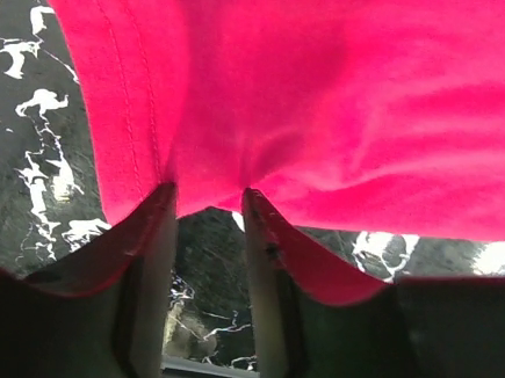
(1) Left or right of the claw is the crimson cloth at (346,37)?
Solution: right
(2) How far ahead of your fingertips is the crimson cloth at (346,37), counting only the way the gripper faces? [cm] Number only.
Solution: 1.6
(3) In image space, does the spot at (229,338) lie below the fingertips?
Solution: yes
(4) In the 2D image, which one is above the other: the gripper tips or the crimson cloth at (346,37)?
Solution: the crimson cloth at (346,37)
